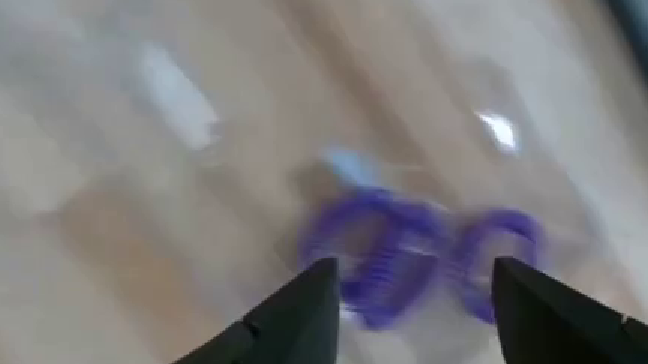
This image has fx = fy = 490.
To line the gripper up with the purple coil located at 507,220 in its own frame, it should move 0.058 m to the right and 0.046 m down.
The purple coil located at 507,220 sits 0.155 m from the gripper's fingertips.
